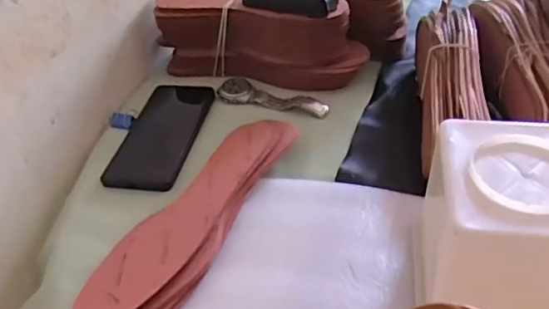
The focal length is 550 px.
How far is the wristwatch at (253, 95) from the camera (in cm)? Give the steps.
Opposite edges: (218, 88), (329, 107)
Actual size parallel to the image plane ≈ 13.0 cm
Apparent size = √((329 - 218)² + (107 - 88)²) = 113 px
Distance from the camera = focal length × actual size / apparent size = 550 × 13.0 / 113 = 63.3 cm
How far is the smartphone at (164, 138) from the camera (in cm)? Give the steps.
Opposite edges: (193, 86), (131, 189)
Actual size parallel to the image plane ≈ 13.3 cm
Apparent size = √((193 - 131)² + (189 - 86)²) = 120 px
Distance from the camera = focal length × actual size / apparent size = 550 × 13.3 / 120 = 61.0 cm
